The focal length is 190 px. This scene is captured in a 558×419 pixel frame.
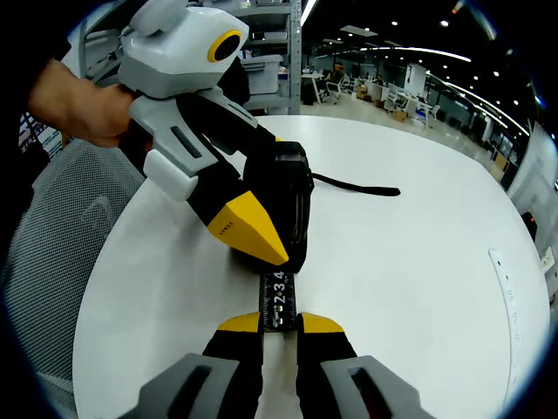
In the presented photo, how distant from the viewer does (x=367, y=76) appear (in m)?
3.648

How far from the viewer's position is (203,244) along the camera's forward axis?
0.565ft

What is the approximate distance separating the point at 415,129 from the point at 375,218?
4.231m

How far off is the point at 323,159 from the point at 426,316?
0.260 meters

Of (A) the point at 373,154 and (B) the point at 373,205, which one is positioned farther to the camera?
(A) the point at 373,154

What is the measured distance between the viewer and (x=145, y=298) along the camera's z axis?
0.129m

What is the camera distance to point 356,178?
0.246m

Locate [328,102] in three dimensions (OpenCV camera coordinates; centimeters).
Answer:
(106.3, -277.4, 349.5)

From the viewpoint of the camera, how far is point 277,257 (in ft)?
0.366

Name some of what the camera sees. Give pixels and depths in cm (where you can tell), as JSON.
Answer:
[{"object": "case", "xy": [284, 196], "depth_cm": 11.0}, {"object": "mesh chair", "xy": [61, 263]}]

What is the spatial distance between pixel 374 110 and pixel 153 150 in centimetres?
482.0

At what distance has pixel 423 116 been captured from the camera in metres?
2.948

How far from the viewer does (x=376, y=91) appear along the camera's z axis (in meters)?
3.454

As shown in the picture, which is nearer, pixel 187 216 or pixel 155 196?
pixel 187 216

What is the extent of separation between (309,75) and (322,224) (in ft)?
13.160

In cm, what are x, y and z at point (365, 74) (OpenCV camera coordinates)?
(244.9, -434.5, 366.5)

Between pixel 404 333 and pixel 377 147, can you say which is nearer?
pixel 404 333

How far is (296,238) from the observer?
12.3 centimetres
